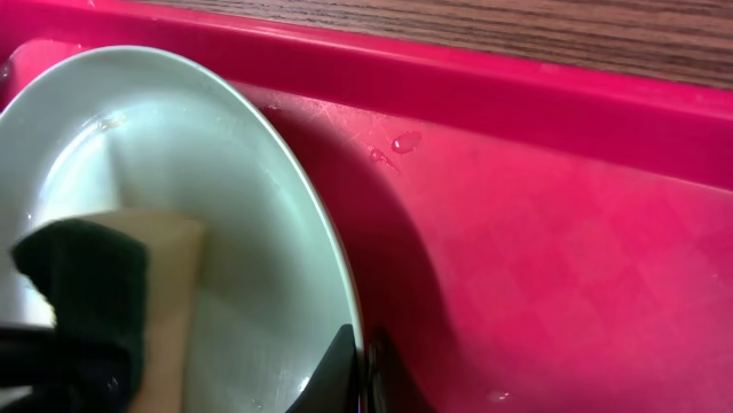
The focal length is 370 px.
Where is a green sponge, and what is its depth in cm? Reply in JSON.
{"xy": [83, 262], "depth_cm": 10.2}
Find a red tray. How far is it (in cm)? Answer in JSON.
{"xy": [522, 179], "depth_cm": 9.4}
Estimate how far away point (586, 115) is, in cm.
8.0
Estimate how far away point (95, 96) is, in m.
0.133
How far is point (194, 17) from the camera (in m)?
0.114
